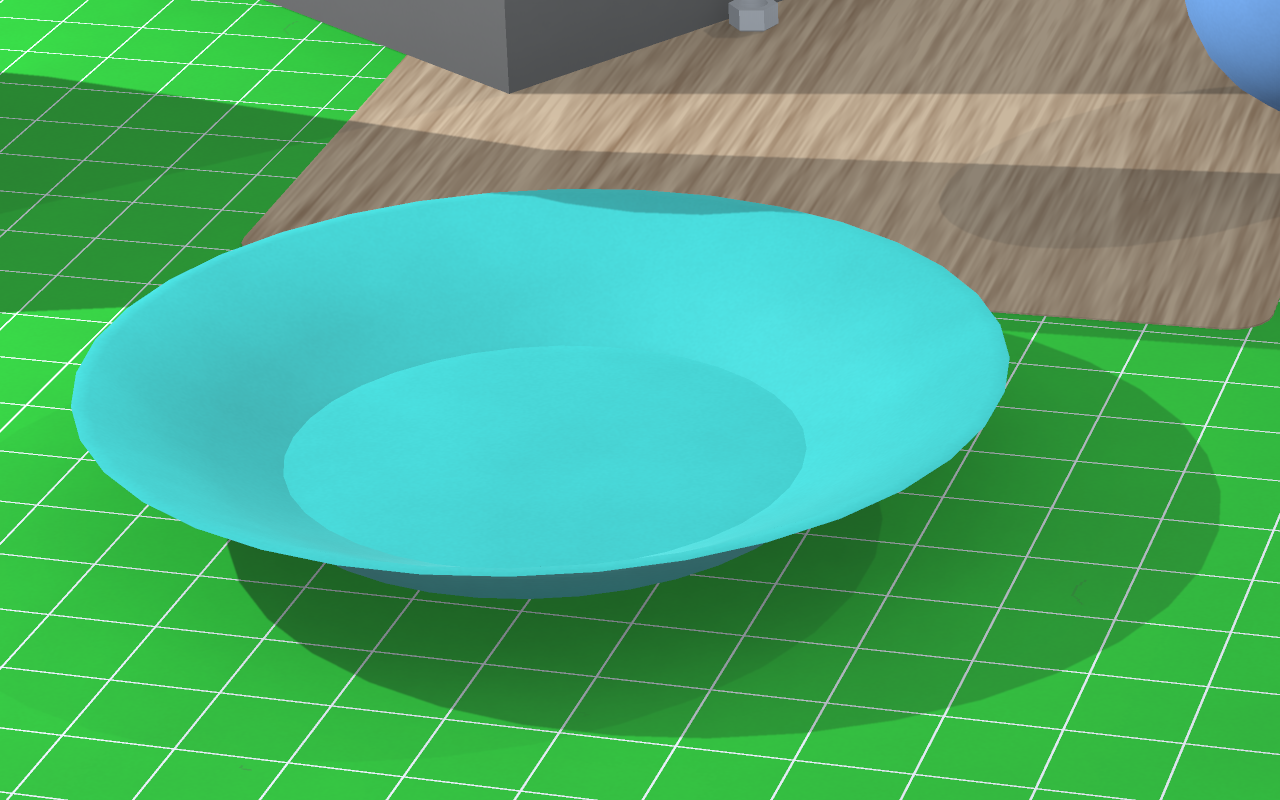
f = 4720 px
i need the depth for the nut at pixel (753, 14)
[millimetres] Answer in a sentence.
Seen from the camera, the nut at pixel (753, 14) lies at a depth of 1053 mm.
What's the distance between the spot at (1255, 525) and the nut at pixel (753, 14)? [millimetres] Answer in a sentence.
Measured in 3D, the distance from the spot at (1255, 525) to the nut at pixel (753, 14) is 268 mm.
distance from camera to the plate at pixel (540, 387)? [millimetres] Answer in a sentence.
From the viewpoint of this photo, the plate at pixel (540, 387) is 876 mm away.
What depth does the camera see the spot at (741, 181) at? [millimetres] Answer in a sentence.
The spot at (741, 181) lies at roughly 974 mm from the camera.
What is the depth value of the spot at (669, 493)? [millimetres] Answer in a sentence.
In camera coordinates, the spot at (669, 493) has a depth of 832 mm.
At what distance from the camera does the spot at (615, 2) appear? [millimetres] Answer in a sentence.
By my estimate, the spot at (615, 2) is 1038 mm from the camera.
Tell me the distance from the camera to the spot at (503, 22). [millimetres] Answer in a sentence.
From the viewpoint of this photo, the spot at (503, 22) is 1019 mm away.
